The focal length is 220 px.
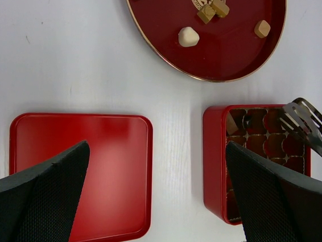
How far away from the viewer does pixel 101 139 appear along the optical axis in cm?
31.8

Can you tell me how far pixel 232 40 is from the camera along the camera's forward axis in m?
0.387

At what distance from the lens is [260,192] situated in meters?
0.100

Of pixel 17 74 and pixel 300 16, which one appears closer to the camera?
pixel 17 74

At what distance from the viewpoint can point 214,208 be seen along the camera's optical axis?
0.355m

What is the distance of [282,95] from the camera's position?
43.7cm

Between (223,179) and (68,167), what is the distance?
264 millimetres

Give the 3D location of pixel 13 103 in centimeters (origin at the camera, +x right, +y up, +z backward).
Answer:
(-18.7, 2.1, -27.9)

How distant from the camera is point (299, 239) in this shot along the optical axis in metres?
0.074

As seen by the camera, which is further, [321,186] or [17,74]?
[17,74]

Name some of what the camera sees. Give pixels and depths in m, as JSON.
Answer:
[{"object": "flat red lid", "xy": [116, 174], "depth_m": 0.327}, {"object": "round red plate", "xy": [236, 49], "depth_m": 0.389}]

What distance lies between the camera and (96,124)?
0.315 metres

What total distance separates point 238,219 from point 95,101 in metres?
0.280

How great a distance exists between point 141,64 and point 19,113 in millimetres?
177

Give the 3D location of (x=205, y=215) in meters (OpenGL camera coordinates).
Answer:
(0.077, -0.163, -0.385)

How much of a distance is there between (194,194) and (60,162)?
305 mm

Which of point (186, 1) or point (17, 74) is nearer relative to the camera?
point (17, 74)

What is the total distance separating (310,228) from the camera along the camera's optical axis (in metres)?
0.068
